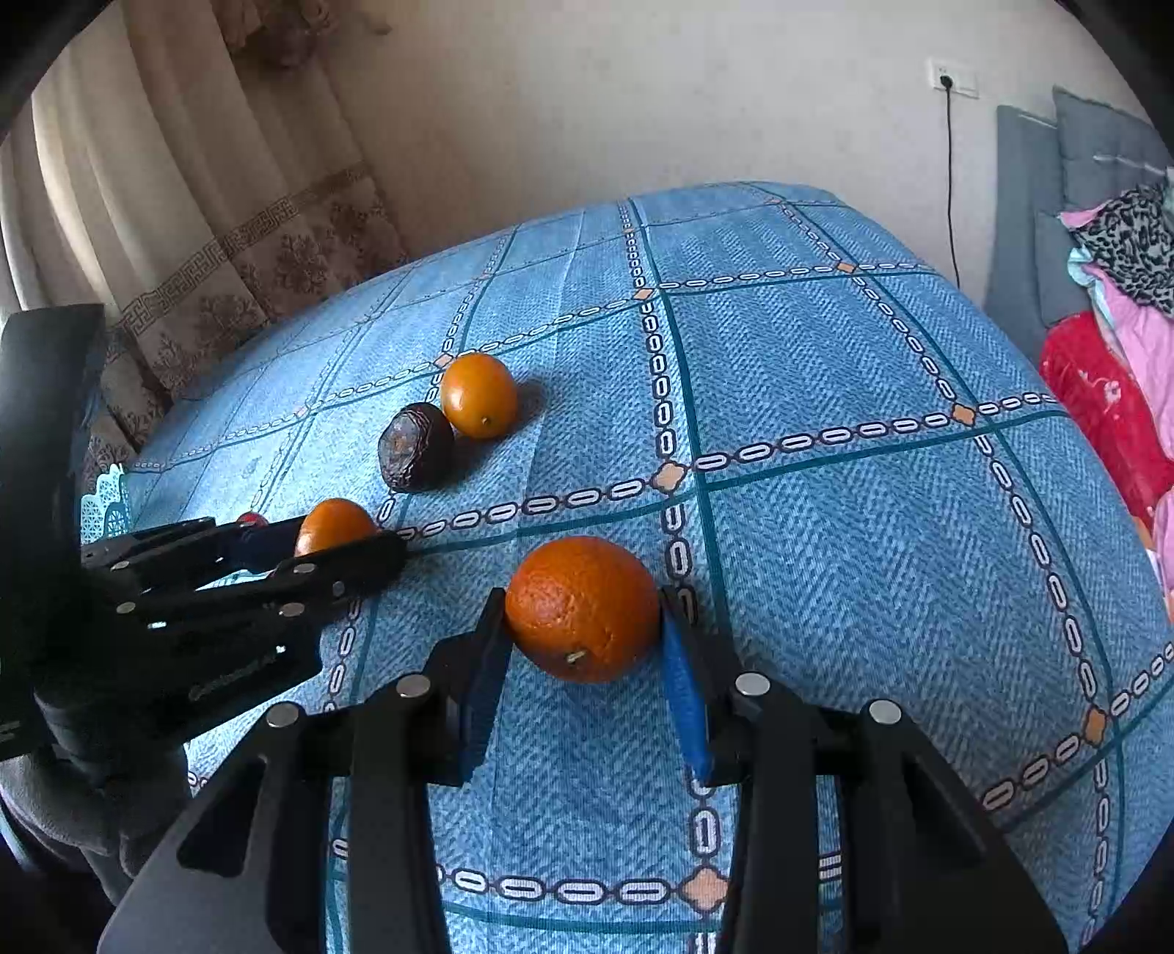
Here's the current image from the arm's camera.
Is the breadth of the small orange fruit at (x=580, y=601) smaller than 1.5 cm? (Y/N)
N.
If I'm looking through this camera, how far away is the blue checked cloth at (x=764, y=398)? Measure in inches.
6.5 in.
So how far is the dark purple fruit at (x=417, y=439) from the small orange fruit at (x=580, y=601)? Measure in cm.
11.6 cm.
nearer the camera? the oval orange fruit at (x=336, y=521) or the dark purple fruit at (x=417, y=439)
The oval orange fruit.
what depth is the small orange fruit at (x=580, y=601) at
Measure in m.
0.097 m.
